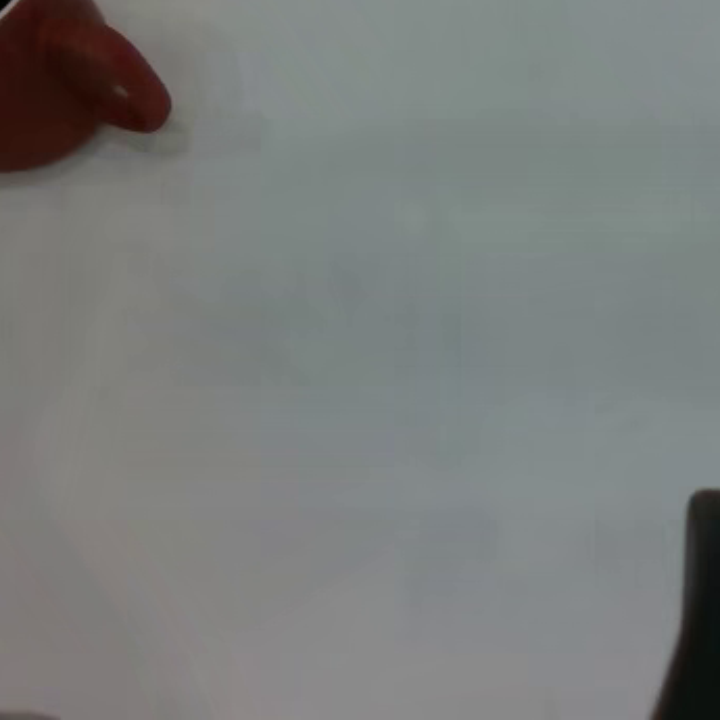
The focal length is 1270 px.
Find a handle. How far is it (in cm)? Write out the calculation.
Position in the image: (103, 67)
Edge pixels: (60, 21), (158, 127)
Size in the image = √((158 − 60)² + (127 − 21)²) = 144 px
True size ≈ 6.2 cm
Distance = focal length × true size / size in the image = 1270 × 6.2 / 144 = 54.7 cm
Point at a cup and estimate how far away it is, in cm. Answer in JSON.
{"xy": [11, 92], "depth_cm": 52.4}
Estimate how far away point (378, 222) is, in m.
0.552
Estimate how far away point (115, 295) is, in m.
0.537
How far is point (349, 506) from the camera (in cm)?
49.0
